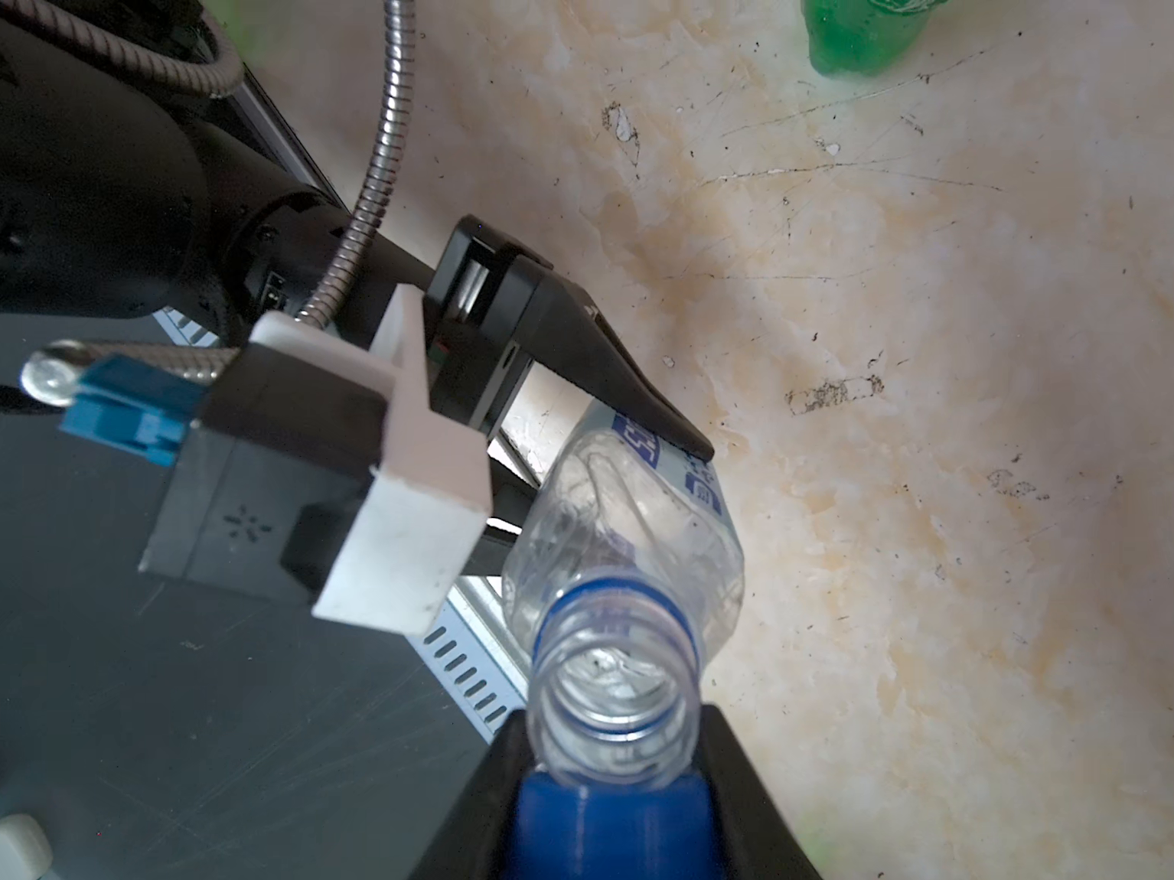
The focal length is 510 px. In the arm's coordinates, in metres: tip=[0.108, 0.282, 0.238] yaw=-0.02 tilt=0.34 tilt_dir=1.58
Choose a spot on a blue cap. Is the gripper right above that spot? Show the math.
Blue cap: pixel (612, 852)
Spot straight below the gripper: (618, 744)
Error right in the image ≈ -0.001 m
Error up in the image ≈ 0.007 m, ignoring height (the point only appears below the landing spot because of the viewpoint)
Image right, in the arm's axes = (cos(yaw), sin(yaw)) = (cos(-0.02), sin(-0.02)) = (1.000, -0.020)
Image up, in the arm's axes = (-sin(yaw), cos(yaw)) = (0.020, 1.000)
Move = error right · image right + error up · image up = -0.001 · (1.000, -0.020) + 0.007 · (0.020, 1.000) = (-0.001, 0.007) m
New position = tip + move = (0.108, 0.282) + (-0.001, 0.007) = (0.107, 0.289) m
Distance to move = √((-0.001)² + 0.007²) = 0.007 m
Lined up (within 0.02 m)? 0.007 < 0.02, so yes
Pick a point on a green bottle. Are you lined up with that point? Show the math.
Green bottle: pixel (862, 33)
Spot straight below the gripper: (618, 744)
Error right in the image ≈ 0.112 m
Error up in the image ≈ 0.216 m
Image right, in the arm's axes = (cos(yaw), sin(yaw)) = (cos(-0.02), sin(-0.02)) = (1.000, -0.020)
Image up, in the arm's axes = (-sin(yaw), cos(yaw)) = (0.020, 1.000)
Move = error right · image right + error up · image up = 0.112 · (1.000, -0.020) + 0.216 · (0.020, 1.000) = (0.116, 0.214) m
New position = tip + move = (0.108, 0.282) + (0.116, 0.214) = (0.224, 0.496) m
Distance to move = √(0.116² + 0.214²) = 0.243 m
Lined up (within 0.02 m)? 0.243 ≥ 0.02, so no
